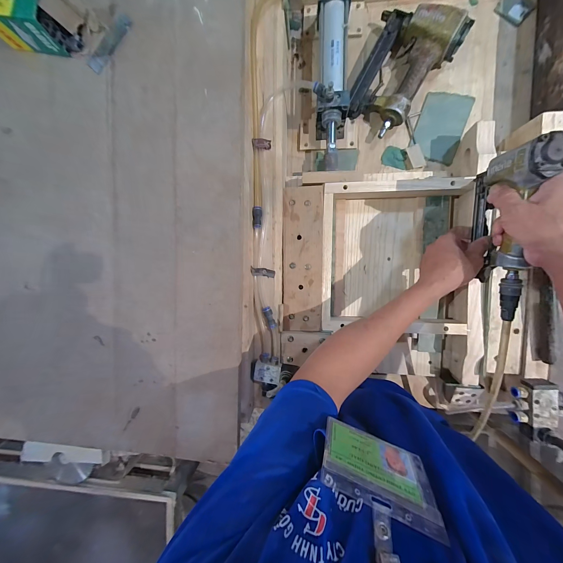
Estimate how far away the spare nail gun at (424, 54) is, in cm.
47.1
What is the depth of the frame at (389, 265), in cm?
48.1
